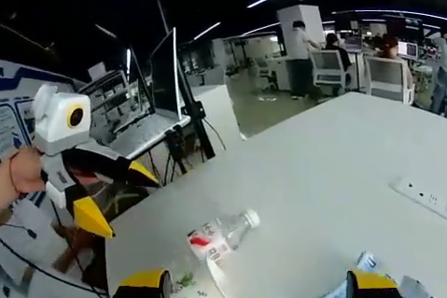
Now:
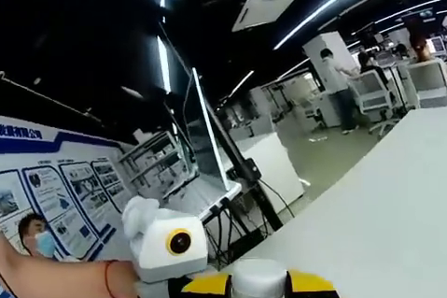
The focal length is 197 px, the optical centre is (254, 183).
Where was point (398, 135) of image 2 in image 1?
[333, 106]
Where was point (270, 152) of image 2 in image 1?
[217, 101]
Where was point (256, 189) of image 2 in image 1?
[199, 124]
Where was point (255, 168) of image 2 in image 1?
[201, 109]
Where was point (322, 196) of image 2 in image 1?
[254, 137]
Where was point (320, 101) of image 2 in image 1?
[278, 64]
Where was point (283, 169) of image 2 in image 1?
[226, 116]
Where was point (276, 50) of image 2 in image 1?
[249, 8]
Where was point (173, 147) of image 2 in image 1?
[123, 86]
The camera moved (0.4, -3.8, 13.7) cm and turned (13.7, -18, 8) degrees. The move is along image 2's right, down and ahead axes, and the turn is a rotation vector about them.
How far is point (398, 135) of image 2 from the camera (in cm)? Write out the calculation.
In image 1: (333, 106)
Lens distortion: too large to triangulate
Depth by eye ≈ 52.7 cm
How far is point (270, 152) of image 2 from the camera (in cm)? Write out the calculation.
In image 1: (217, 101)
Lens distortion: too large to triangulate
Depth by eye ≈ 182.5 cm
